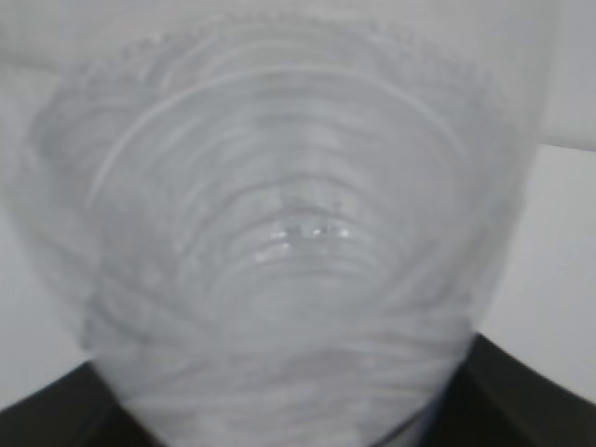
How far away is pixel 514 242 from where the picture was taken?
1.115ft

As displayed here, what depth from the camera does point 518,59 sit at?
382mm

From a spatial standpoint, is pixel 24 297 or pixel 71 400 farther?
pixel 24 297

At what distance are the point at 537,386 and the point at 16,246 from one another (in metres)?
0.34

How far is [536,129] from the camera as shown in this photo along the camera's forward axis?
0.43m

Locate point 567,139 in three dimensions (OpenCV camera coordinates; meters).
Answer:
(0.248, -0.062, 0.428)

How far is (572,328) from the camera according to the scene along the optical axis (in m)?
0.29

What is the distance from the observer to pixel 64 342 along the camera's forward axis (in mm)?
274

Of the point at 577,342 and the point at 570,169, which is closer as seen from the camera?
the point at 577,342

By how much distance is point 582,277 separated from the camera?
12.55 inches

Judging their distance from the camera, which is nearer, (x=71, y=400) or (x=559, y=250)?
(x=71, y=400)

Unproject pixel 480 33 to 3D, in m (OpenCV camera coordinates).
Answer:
(0.145, -0.140, 0.371)

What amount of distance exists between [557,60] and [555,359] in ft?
0.79

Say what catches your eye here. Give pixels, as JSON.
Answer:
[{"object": "bottle", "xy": [279, 251]}]

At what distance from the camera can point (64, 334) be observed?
0.28 m

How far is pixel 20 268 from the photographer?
31.0cm

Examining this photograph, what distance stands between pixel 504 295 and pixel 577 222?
105mm

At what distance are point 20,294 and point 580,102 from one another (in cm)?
45.9
